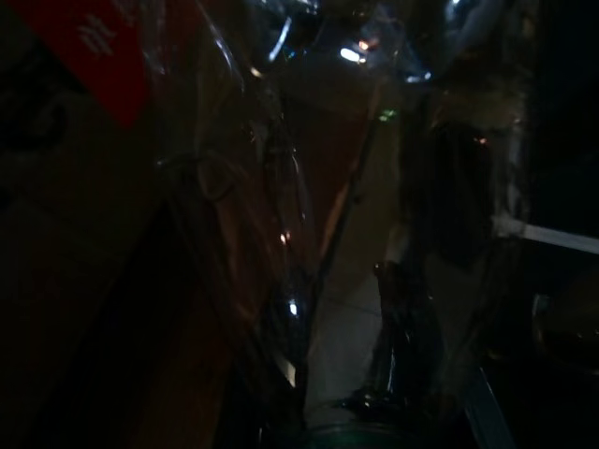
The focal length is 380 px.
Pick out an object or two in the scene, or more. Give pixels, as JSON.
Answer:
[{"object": "bottle", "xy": [281, 234]}]

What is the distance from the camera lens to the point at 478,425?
0.07m

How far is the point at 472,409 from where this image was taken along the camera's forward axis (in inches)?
2.68

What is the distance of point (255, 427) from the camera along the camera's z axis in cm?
7.0
